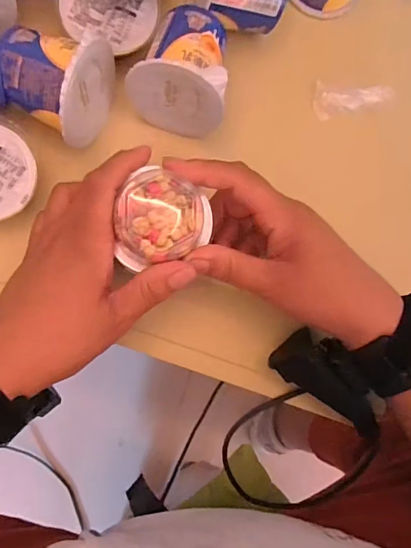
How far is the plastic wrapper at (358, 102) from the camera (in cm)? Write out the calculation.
Edges: (314, 94), (394, 98)
Physical size ~ 6.4 cm
Size in pixels = sqrt((394 - 314)**2 + (98 - 94)**2) = 80 px
Focal length ~ 430 px
Distance = focal length * physical size / size in pixels = 430 * 6.4 / 80 = 34.4 cm
